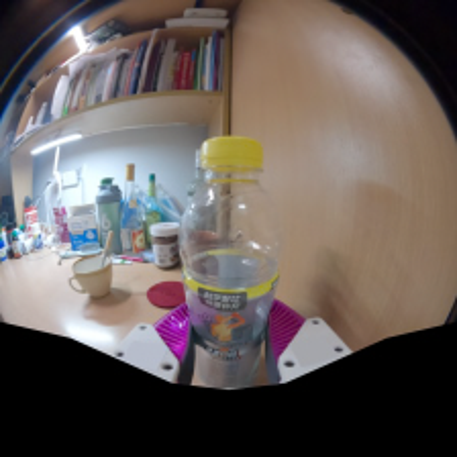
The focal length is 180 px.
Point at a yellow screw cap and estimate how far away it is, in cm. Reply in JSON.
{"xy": [221, 154], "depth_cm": 8.3}
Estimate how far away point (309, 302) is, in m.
0.168
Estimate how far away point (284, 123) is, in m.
0.192
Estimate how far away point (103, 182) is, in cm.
49.7
